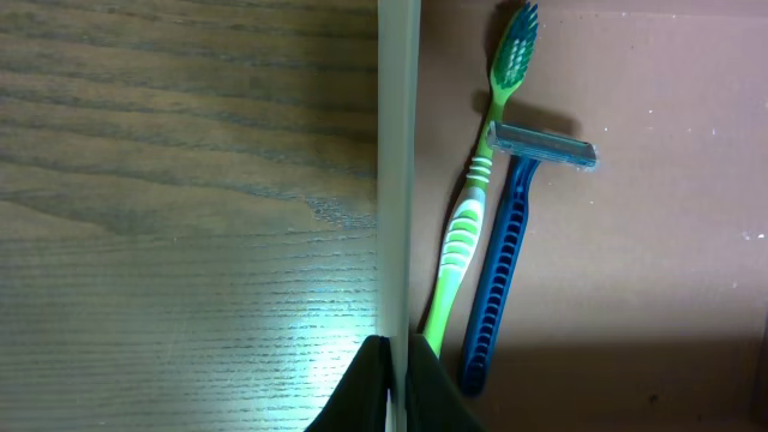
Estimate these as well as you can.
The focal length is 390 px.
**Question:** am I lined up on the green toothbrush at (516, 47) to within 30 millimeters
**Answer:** no

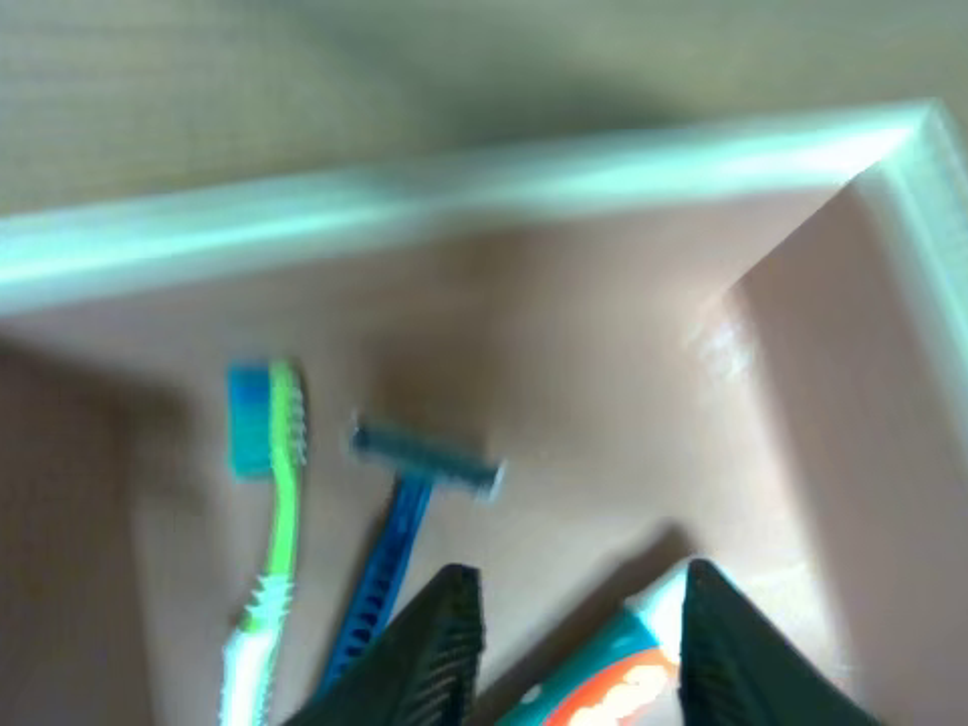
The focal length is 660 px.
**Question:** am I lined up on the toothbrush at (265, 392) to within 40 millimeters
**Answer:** no

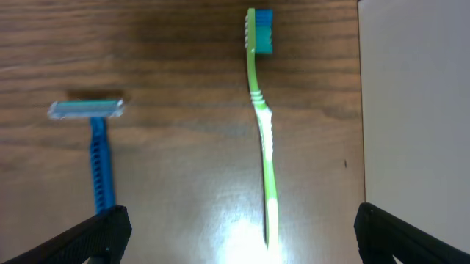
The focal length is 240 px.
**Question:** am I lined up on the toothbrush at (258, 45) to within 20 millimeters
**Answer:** no

